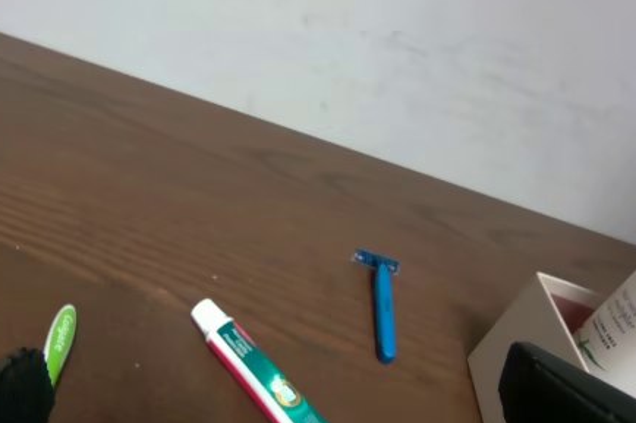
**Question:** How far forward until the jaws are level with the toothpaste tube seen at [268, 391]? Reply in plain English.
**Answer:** It's 0.120 m.

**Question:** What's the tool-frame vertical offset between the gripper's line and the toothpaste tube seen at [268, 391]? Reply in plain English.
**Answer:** I'd say 0.139 m down.

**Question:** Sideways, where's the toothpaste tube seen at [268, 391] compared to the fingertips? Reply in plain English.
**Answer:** About 0.003 m to the right.

